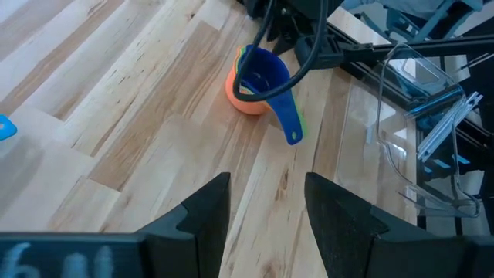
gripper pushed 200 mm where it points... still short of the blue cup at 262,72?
yep
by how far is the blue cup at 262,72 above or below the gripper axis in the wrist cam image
25 mm up
